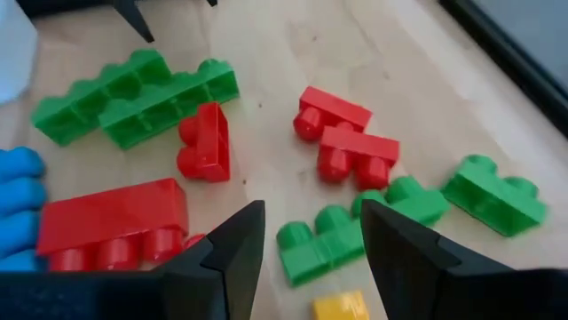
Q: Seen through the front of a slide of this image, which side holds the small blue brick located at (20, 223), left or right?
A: left
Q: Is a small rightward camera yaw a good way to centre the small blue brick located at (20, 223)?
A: no
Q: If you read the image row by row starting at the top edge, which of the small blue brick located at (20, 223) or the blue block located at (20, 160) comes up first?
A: the blue block
